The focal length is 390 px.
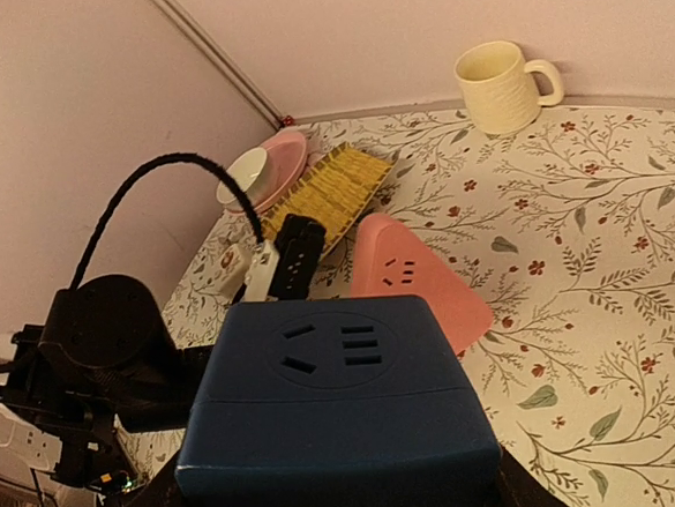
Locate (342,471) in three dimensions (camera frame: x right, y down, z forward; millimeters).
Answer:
(1, 35, 57)

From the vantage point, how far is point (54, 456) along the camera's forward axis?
0.400 meters

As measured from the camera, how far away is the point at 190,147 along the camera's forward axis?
2.495 ft

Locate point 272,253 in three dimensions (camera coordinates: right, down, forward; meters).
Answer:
(-0.037, 0.000, 0.226)

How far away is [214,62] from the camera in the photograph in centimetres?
74.4

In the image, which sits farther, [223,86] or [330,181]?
[223,86]

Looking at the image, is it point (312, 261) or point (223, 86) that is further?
point (223, 86)

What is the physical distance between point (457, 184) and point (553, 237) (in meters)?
0.144

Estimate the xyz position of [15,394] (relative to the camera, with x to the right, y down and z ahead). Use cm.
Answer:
(-21.7, 9.7, 19.2)

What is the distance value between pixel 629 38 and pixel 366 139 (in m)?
0.419

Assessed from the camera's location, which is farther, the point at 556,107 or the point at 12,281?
the point at 12,281

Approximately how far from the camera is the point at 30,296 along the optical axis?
57.0 cm

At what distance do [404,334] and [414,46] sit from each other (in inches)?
21.11

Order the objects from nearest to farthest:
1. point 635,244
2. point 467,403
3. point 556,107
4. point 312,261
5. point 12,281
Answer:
point 467,403
point 312,261
point 635,244
point 556,107
point 12,281

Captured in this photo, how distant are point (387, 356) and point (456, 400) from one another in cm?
1.8

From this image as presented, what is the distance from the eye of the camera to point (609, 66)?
1.184 ft

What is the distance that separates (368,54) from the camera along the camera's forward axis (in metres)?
0.570

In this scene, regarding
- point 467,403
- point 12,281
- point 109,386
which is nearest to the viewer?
point 467,403

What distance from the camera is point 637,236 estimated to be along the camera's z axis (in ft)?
0.955

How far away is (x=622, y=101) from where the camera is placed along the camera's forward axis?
1.212 ft

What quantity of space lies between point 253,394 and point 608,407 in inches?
11.82

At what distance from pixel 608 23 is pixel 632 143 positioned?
0.140 meters

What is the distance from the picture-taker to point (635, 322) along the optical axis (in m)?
0.260
